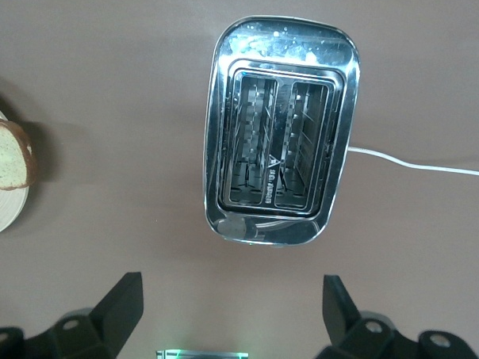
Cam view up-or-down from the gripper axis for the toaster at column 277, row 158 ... Up
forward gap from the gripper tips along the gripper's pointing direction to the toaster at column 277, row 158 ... 181 mm
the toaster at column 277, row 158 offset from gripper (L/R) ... 36 mm right
